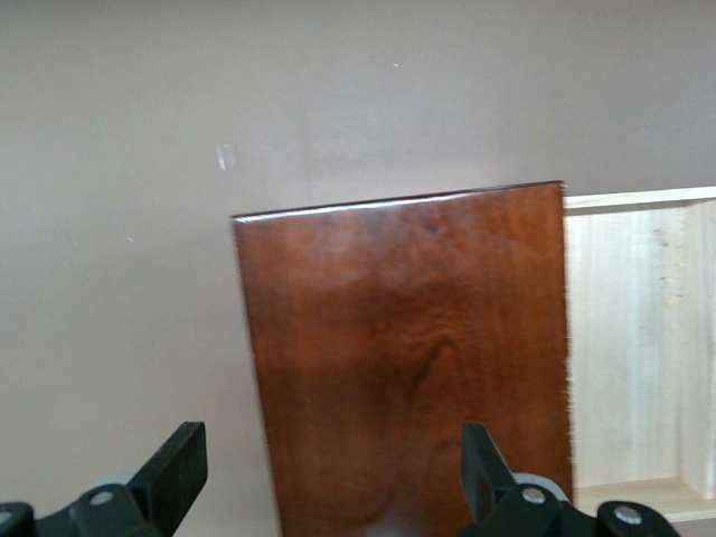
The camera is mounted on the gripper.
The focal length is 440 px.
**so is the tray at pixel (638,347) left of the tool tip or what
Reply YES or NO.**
NO

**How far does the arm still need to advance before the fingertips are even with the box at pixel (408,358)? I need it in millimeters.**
184mm

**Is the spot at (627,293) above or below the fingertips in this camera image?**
above

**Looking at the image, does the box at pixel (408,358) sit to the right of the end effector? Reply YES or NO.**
YES

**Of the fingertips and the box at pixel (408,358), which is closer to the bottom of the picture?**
the fingertips

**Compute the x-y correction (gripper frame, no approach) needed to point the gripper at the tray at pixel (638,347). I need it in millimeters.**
right by 296mm, down by 39mm

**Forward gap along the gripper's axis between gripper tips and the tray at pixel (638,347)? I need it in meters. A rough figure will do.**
0.28m

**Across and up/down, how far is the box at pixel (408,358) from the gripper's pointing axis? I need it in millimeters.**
right by 48mm, down by 22mm

